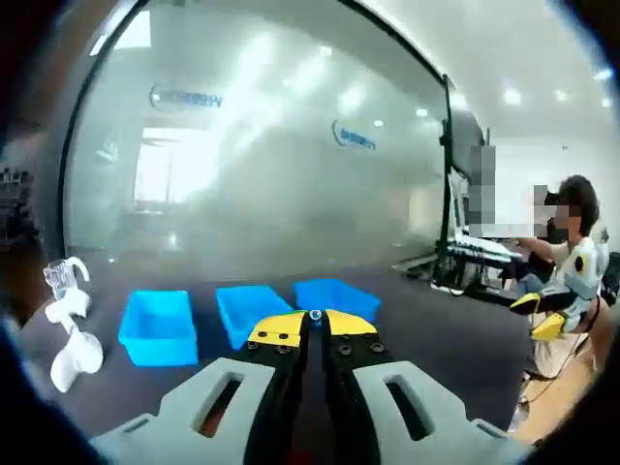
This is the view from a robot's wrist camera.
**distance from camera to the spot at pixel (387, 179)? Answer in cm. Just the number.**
91.7

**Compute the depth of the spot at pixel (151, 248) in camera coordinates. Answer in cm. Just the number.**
43.5

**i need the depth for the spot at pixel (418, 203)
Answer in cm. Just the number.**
109.9

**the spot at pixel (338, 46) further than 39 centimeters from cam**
yes

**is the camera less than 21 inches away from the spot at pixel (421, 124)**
no

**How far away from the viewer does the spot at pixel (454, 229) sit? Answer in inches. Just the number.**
24.6

